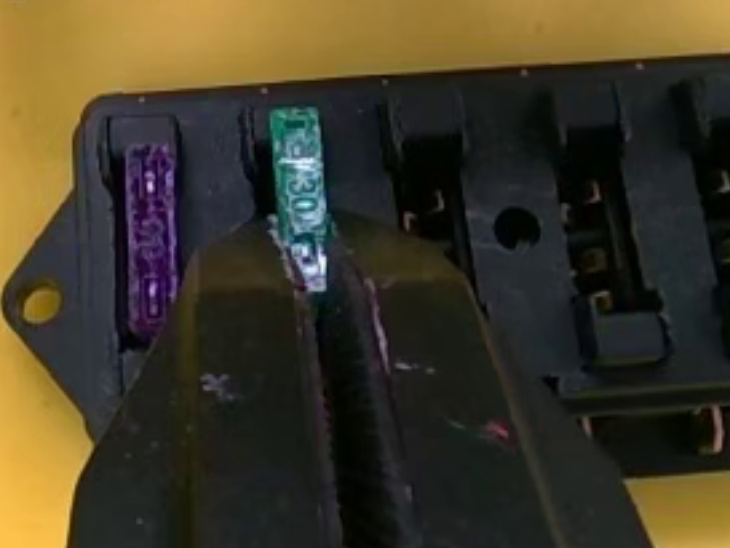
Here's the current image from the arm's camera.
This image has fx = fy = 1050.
Quick one: depth of the surface at column 4, row 268?
0.125 m
Is the camera closer to the surface at column 204, row 84 than to the purple fuse @ column 148, row 241? (yes/no)
no
In this image, is the surface at column 212, row 17 over 0.18 m away from the camera? (yes/no)
no
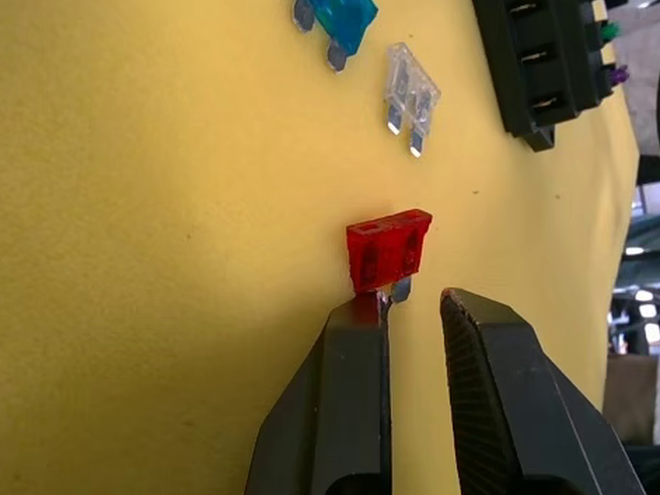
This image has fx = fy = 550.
Quick one: depth of the red fuse @ column 388, row 250?
0.101 m
Is the camera closer to the blue fuse @ column 334, row 10 than to the surface at column 565, row 46? (yes/no)
yes
In this image, is the surface at column 376, row 425 over 0.05 m away from the camera? (yes/no)
yes
